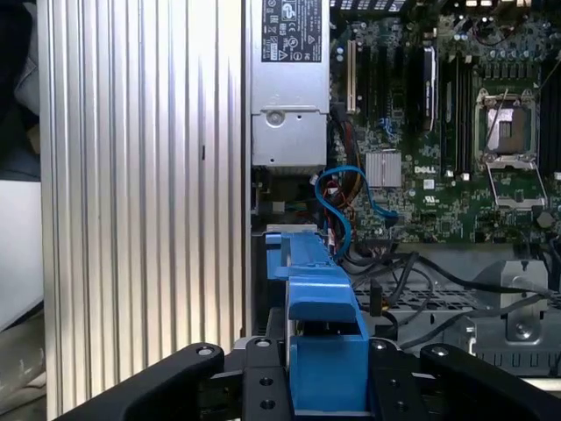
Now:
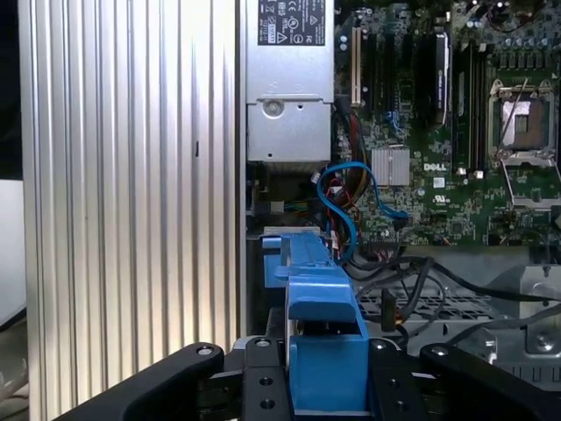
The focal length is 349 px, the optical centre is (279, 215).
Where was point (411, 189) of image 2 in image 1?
[403, 190]
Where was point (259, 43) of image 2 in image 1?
[263, 60]
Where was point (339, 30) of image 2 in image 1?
[336, 42]
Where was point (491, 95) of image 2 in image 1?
[477, 102]
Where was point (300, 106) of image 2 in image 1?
[299, 116]
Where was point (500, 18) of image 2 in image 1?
[485, 32]
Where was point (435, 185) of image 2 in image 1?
[425, 186]
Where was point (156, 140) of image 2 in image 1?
[165, 145]
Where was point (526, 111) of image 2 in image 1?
[509, 118]
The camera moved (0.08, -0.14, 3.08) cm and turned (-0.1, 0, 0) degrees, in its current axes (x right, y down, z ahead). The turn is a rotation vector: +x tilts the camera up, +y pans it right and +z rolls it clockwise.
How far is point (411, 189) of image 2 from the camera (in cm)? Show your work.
Match in image 1: (403, 190)
Lens distortion: small
Without the rotation = (403, 190) rotated by (0.1, 0, 0) degrees = (403, 189)
Disparity in x = 403 - 411 = -8 px, too small to triangulate
Depth ~ 40.6 cm
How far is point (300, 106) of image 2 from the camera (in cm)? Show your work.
Match in image 1: (299, 116)
Lens distortion: small
Without the rotation = (299, 116) rotated by (0.1, 0, 0) degrees = (299, 115)
Disparity in y = 115 - 106 = 9 px, too small to triangulate
Depth ~ 26.3 cm
